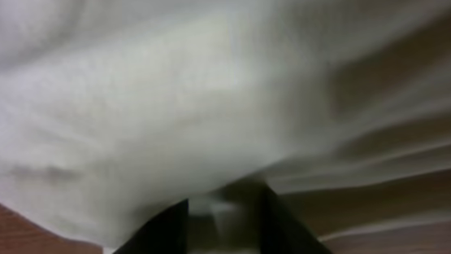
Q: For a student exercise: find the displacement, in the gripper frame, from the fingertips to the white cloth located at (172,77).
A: The move is 1.4 cm to the left, 4.8 cm up and 0.3 cm back.
